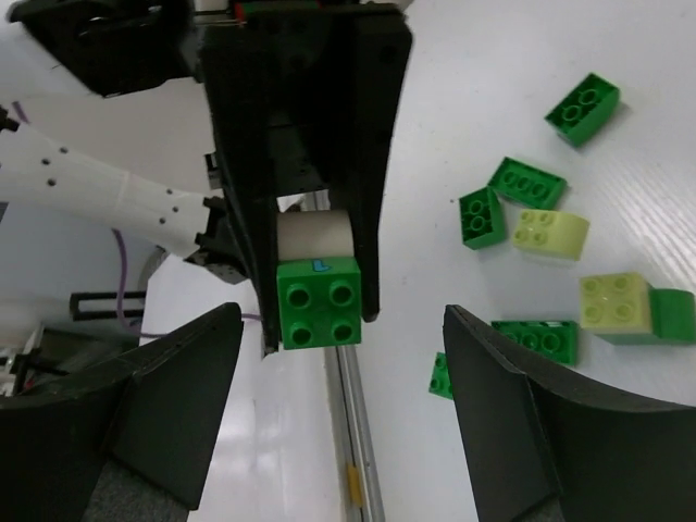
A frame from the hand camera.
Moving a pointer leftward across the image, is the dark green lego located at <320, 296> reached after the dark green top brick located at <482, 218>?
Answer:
yes
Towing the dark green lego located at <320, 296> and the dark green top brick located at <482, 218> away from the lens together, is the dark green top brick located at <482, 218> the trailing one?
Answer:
no
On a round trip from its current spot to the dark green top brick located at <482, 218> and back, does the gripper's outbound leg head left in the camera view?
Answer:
no
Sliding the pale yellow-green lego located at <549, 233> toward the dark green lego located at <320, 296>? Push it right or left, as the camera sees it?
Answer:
left
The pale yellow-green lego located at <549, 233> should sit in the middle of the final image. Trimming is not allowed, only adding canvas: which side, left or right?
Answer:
right
